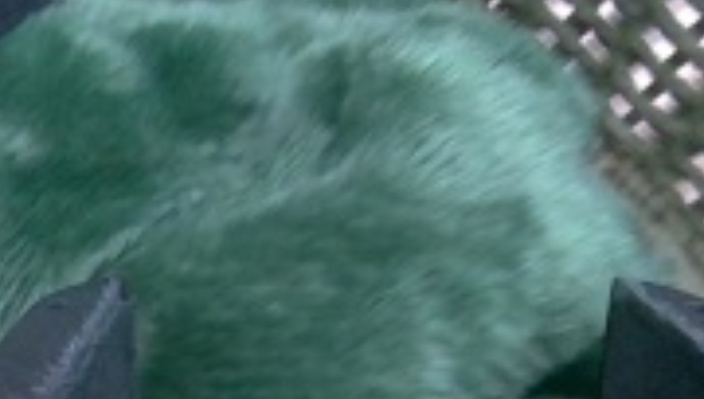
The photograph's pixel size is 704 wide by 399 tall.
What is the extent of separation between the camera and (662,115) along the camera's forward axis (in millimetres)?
180

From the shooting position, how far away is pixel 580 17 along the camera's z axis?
0.610 ft

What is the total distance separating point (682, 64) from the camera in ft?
0.55

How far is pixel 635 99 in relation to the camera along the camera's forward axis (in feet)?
0.60

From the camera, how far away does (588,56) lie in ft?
0.62

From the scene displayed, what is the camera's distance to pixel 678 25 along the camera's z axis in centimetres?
16.4

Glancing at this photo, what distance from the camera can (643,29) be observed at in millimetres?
173
